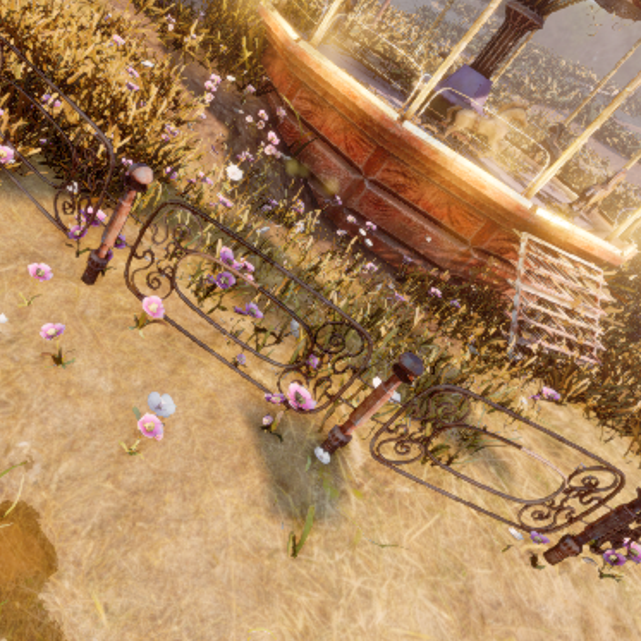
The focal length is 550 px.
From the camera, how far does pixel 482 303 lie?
824 centimetres

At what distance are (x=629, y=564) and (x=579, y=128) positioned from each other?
30175 mm

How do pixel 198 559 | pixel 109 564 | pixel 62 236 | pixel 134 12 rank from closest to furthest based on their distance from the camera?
pixel 109 564
pixel 198 559
pixel 62 236
pixel 134 12

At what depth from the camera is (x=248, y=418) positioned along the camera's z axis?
3.68 m

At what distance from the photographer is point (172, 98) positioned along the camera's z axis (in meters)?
6.69

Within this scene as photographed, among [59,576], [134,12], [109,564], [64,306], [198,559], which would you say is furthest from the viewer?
[134,12]

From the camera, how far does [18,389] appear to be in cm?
275

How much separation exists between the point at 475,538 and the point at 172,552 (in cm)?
235

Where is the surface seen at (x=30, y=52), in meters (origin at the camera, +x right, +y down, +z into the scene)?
(-3.02, -2.80, 5.09)

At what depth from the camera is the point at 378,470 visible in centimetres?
412

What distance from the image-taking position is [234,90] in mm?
8255

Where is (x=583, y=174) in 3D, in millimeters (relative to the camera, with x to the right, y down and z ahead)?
(7751, -4522, 17868)

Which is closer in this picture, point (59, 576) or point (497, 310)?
point (59, 576)

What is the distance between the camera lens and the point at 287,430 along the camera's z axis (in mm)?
3830

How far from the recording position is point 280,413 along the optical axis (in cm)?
367

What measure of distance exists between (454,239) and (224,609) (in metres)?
6.56

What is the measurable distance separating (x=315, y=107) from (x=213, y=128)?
1.65 m

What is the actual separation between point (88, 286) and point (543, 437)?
16.8 feet

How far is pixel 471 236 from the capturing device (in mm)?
8192

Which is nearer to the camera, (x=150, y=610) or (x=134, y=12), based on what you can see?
(x=150, y=610)

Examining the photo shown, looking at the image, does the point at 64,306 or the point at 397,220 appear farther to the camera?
the point at 397,220

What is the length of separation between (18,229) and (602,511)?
5.73m

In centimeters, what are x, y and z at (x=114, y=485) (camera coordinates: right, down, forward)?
(-106, 84, 276)
